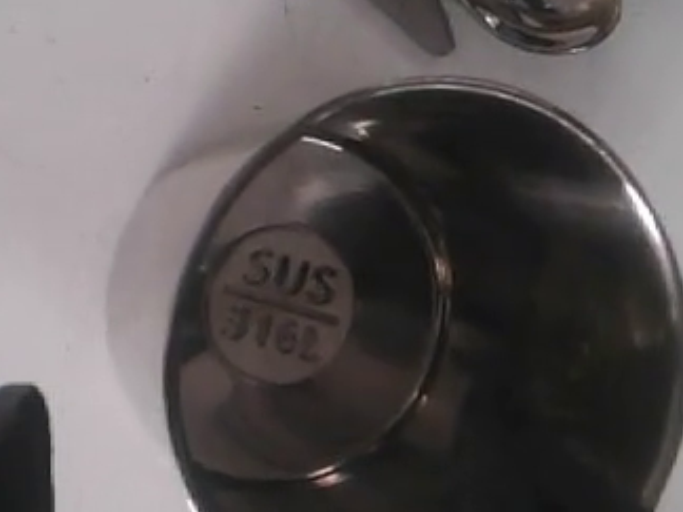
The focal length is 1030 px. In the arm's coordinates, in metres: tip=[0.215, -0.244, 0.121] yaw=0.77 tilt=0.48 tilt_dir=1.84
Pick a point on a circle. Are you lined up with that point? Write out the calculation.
Circle: at (279, 291)
Going straight down, the gripper lands at: (139, 369)
Error right in the image ≈ 0.032 m
Error up in the image ≈ 0.015 m
Image right, in the arm's axes = (cos(yaw), sin(yaw)) = (cos(0.77), sin(0.77)) = (0.718, 0.696)
Image up, in the arm's axes = (-sin(yaw), cos(yaw)) = (-0.696, 0.718)
Move = error right × image right + error up × image up = 0.032 × (0.718, 0.696) + 0.015 × (-0.696, 0.718) = (0.013, 0.033) m
New position = tip + move = (0.215, -0.244) + (0.013, 0.033) = (0.228, -0.211) m
Distance to move = √(0.013² + 0.033²) = 0.035 m
Lined up (within 0.02 m)? 0.035 ≥ 0.02, so no
